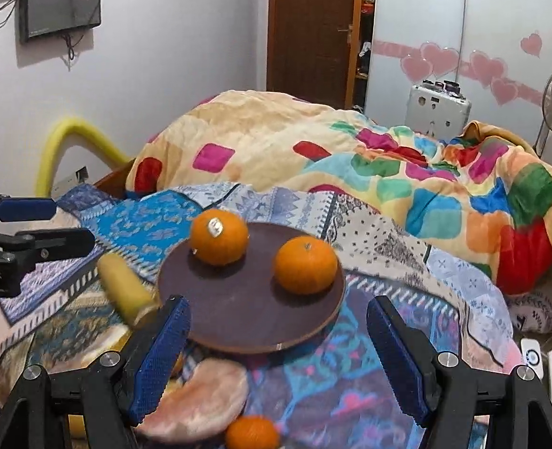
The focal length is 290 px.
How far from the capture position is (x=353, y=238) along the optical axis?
18.30 inches

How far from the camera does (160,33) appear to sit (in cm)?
137.2

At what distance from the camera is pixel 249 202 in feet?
1.883

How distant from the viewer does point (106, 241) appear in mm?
365

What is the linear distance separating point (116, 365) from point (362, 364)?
224 millimetres

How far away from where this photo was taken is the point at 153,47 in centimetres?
137.5

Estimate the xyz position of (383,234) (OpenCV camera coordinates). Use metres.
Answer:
(0.172, 0.016, 0.446)

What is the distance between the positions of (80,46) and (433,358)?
154.7 centimetres

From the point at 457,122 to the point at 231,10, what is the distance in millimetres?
1890

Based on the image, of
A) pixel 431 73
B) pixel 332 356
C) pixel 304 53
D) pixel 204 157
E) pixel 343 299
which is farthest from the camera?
pixel 304 53

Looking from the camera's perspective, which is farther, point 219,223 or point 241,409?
point 219,223

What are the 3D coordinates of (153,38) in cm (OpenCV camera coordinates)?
(-71.3, -108.0, 134.1)

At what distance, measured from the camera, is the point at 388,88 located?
69.76 inches

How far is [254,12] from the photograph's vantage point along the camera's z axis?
2.203 meters

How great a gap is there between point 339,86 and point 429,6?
45.86 inches

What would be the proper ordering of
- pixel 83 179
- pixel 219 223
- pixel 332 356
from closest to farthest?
pixel 332 356 → pixel 219 223 → pixel 83 179

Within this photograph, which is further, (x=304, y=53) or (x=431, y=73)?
(x=304, y=53)

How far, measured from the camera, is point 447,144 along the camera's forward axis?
0.959m

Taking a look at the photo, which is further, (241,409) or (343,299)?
(343,299)

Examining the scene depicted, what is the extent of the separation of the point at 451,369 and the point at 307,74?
280.5 cm

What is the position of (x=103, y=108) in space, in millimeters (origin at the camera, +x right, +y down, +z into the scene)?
(-872, -589, 1215)

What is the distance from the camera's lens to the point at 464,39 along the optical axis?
1337 millimetres

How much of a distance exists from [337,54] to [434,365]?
271.9 centimetres
